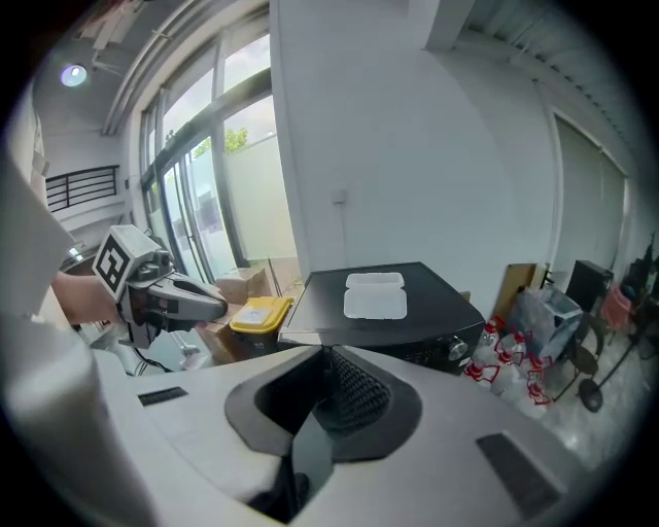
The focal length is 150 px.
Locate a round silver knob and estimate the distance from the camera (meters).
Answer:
(456, 351), 0.320 meters

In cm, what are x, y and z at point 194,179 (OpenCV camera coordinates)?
(-183.6, -118.6, 157.0)

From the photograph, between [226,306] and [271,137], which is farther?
[271,137]

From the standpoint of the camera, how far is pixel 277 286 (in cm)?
165.5

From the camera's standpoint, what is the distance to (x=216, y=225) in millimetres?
1741

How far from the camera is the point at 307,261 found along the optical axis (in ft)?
4.076

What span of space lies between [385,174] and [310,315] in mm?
953

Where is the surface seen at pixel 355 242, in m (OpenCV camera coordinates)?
(0.200, -0.170, 1.104)

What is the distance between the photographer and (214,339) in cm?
104.8

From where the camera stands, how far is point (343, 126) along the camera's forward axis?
0.821m

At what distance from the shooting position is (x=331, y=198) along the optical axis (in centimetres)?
103.1

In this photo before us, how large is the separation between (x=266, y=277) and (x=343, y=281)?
1.097 meters

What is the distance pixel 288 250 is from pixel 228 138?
146.6cm

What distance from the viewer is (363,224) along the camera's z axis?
1.044m

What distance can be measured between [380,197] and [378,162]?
0.231 metres

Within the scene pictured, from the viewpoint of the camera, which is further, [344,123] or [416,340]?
[344,123]

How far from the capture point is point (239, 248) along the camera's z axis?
173.8 centimetres

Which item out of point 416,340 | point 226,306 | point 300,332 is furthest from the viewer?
point 300,332
